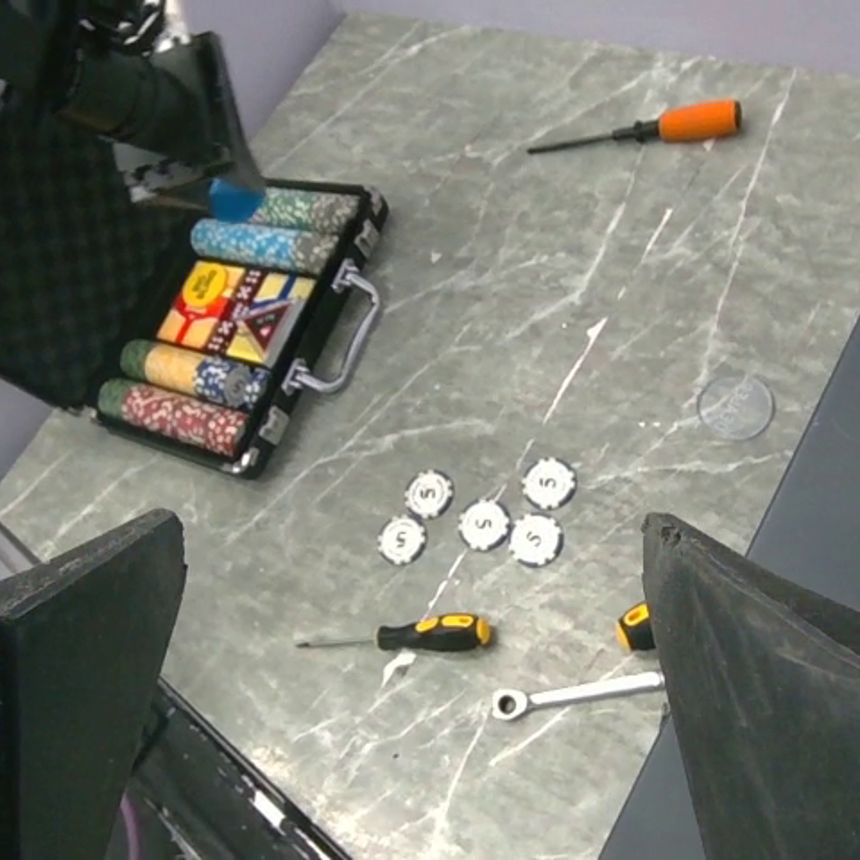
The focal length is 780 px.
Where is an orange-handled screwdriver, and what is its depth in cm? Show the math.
Position in the image: (701, 120)
Edge pixels: (527, 150), (741, 115)
Size in pixels = √((741 - 527)² + (150 - 115)²) = 217 px
Real size ≈ 18.7 cm
Depth = focal length × real size / size in pixels = 780 × 18.7 / 217 = 67.2 cm
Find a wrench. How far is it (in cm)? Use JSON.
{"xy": [511, 703], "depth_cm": 52.1}
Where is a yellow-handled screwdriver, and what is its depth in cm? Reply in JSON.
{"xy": [459, 631], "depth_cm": 53.1}
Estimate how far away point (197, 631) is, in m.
0.643
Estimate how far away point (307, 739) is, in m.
0.567
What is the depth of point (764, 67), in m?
0.660
